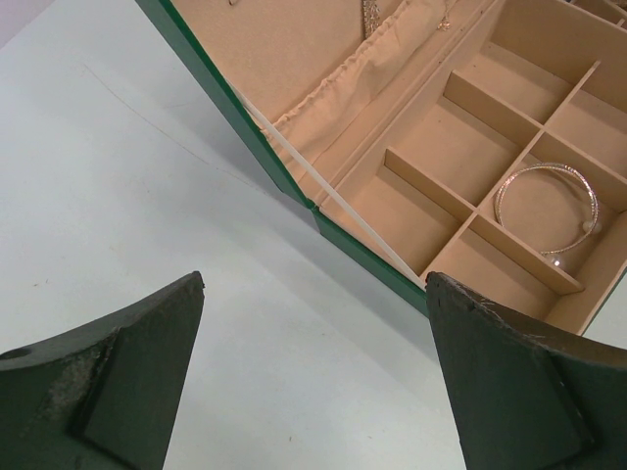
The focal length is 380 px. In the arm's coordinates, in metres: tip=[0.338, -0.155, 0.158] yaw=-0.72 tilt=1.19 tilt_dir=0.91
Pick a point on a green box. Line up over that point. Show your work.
Green box: pixel (372, 259)
Spot straight below the gripper: (341, 319)
Offset right in the image ≈ 0.025 m
Offset up in the image ≈ 0.032 m
Image right, in the arm's axes = (cos(yaw), sin(yaw)) = (cos(-0.72), sin(-0.72)) = (0.752, -0.659)
Image up, in the arm's axes = (-sin(yaw), cos(yaw)) = (0.659, 0.752)
Move = offset right · image right + offset up · image up = 0.025 · (0.752, -0.659) + 0.032 · (0.659, 0.752) = (0.040, 0.008) m
Target = tip + move = (0.338, -0.155) + (0.040, 0.008) = (0.378, -0.147) m
Distance to move = √(0.040² + 0.008²) = 0.041 m
Lined up to begin with (within 0.02 m)? 0.041 ≥ 0.02, so no
